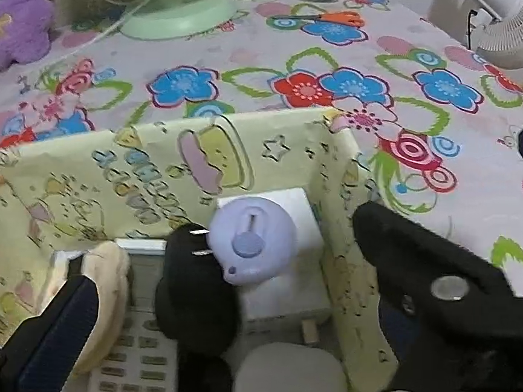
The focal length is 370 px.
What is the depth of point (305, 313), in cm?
17.5
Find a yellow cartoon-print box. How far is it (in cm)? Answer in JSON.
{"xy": [35, 200], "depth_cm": 19.4}
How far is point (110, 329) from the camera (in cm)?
16.4
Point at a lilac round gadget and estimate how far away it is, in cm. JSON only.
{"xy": [253, 238], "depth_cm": 15.8}
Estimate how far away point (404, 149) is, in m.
0.296
